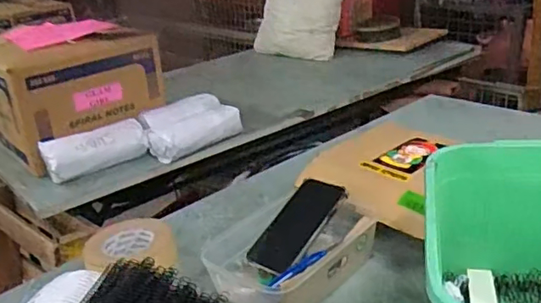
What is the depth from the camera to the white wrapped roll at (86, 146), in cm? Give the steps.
Opposite edges: (44, 164), (146, 137)
Physical size across the view ≈ 28.4 cm
Apparent size = √((146 - 44)² + (164 - 137)²) = 106 px
Focal length ≈ 560 px
Depth = focal length · physical size / apparent size = 560 · 28.4 / 106 = 150.0 cm
